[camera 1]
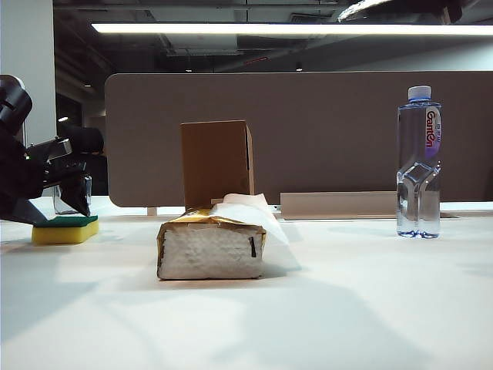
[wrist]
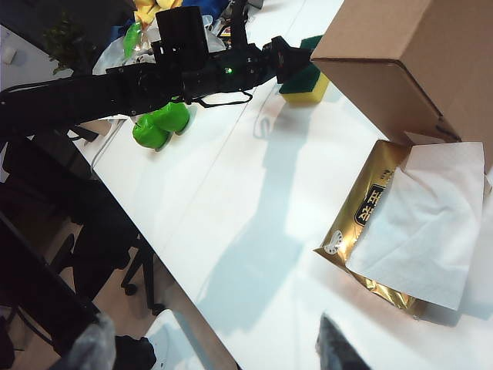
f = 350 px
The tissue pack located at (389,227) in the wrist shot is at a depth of 302 mm.
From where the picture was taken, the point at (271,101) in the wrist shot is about 622 mm away.
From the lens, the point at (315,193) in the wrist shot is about 457 mm away.
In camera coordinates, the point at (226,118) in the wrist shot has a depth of 711 mm.
